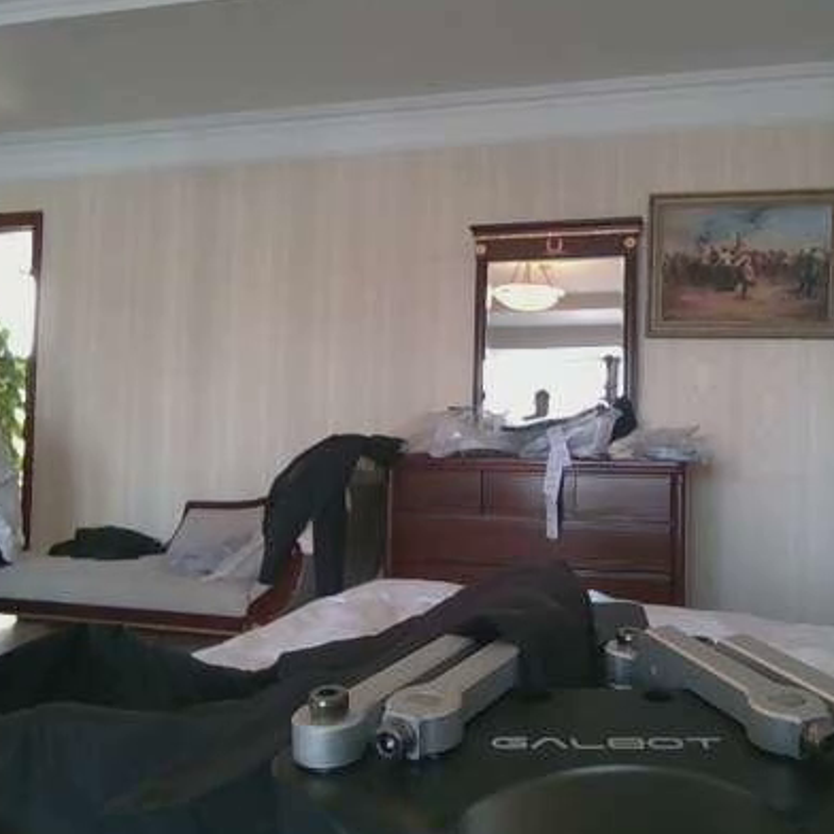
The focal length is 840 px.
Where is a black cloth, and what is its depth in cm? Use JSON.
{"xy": [307, 488], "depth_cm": 299.4}
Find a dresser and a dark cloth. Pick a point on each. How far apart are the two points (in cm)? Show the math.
Dresser: at (469, 515), depth ≈ 320.0 cm
Dark cloth: at (94, 541), depth ≈ 386.6 cm
Gap in the image plane ≈ 181.7 cm
Depth gap = 386.6 − 320.0 = 66.6 cm
Straight-line distance = √(gap in the image plane² + depth gap²) = √(181.7² + 66.6²) = 193.5 cm
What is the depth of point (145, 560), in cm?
367.0
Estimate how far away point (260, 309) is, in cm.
399.0
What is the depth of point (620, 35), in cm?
317.8
